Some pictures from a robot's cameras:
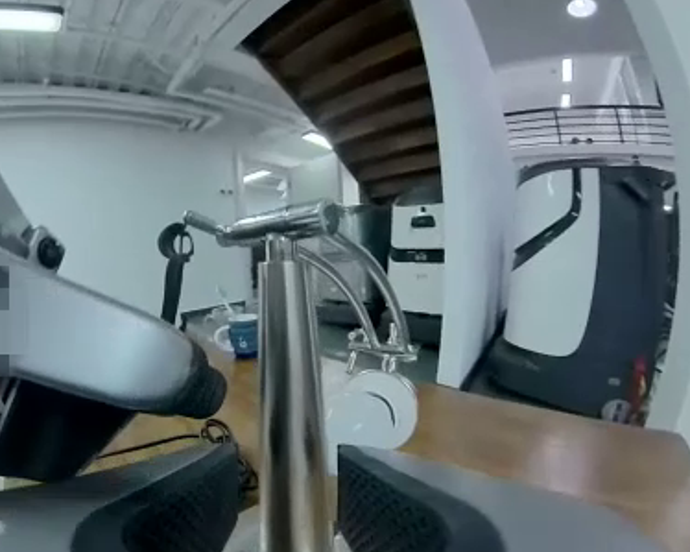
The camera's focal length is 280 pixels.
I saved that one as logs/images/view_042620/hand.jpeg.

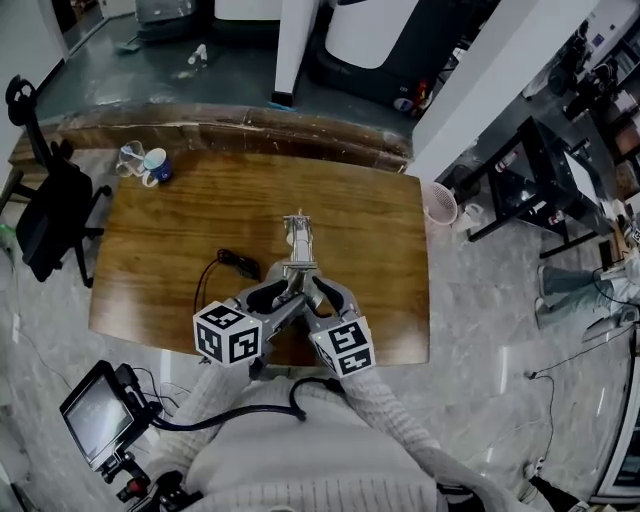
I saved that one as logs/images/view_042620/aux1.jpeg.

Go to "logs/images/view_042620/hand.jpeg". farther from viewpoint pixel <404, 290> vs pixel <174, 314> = Pixel <404, 290>.
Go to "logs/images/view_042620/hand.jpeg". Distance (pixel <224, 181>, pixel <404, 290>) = 2.53 meters.
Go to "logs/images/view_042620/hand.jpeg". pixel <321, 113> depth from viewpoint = 2.33 meters.
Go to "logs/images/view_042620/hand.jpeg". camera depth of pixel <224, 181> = 3.11 meters.
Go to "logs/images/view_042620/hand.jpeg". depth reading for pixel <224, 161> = 3.10 meters.
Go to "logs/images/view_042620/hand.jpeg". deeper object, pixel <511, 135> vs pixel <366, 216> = Pixel <511, 135>.
